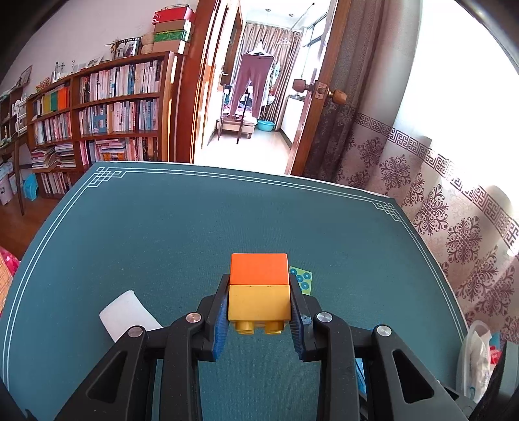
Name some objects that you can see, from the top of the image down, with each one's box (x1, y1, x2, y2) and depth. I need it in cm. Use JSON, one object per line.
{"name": "wooden door", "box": [285, 0, 351, 176], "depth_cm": 48.8}
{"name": "wooden bookshelf", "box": [27, 51, 176, 199], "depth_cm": 83.9}
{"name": "purple pants", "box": [230, 53, 274, 119], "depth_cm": 190.0}
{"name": "green card with circles", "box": [289, 266, 312, 295], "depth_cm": 22.1}

